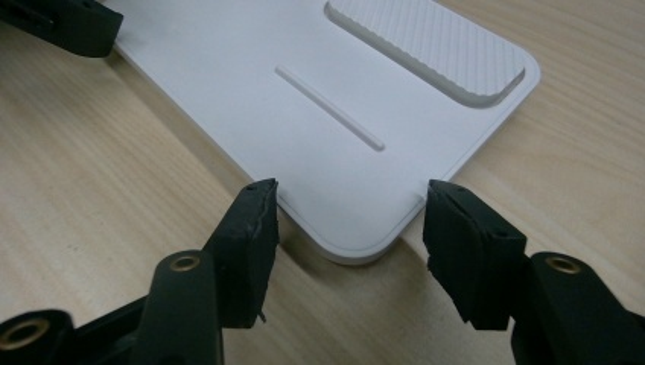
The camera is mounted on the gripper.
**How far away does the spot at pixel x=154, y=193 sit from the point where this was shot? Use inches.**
The spot at pixel x=154, y=193 sits about 4.7 in away.

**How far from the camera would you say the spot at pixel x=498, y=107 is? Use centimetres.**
It's 12.6 cm away.

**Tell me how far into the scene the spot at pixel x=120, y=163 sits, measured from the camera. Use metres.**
Looks like 0.125 m.

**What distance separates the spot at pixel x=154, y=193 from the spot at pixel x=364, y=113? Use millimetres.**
I get 81 mm.

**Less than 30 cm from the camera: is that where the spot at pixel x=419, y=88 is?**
Yes

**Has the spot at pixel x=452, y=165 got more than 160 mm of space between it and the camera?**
No

